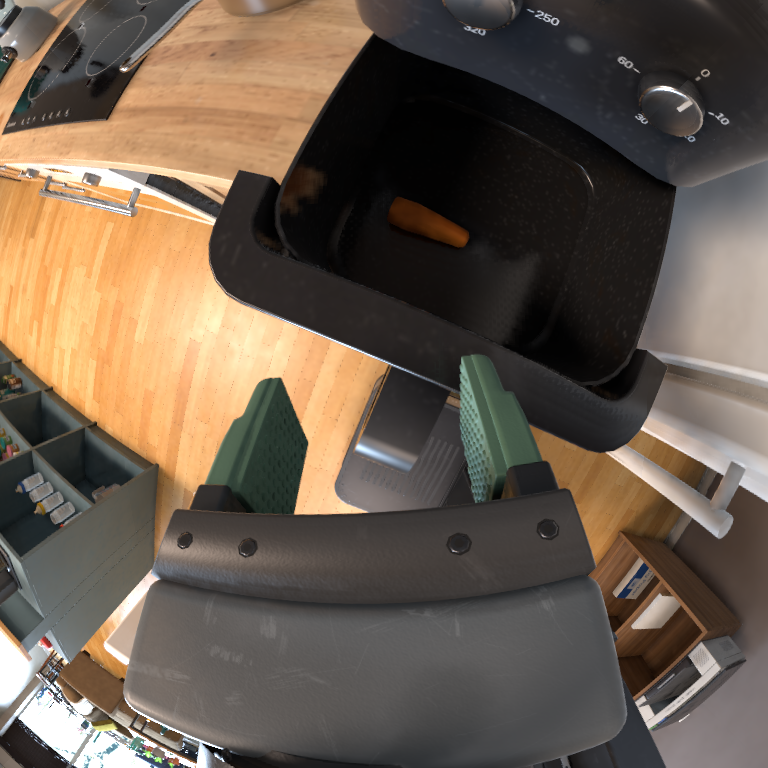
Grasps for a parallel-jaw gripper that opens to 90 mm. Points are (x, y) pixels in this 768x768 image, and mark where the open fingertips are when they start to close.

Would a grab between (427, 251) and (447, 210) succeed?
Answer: Yes

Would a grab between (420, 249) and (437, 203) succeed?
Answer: Yes

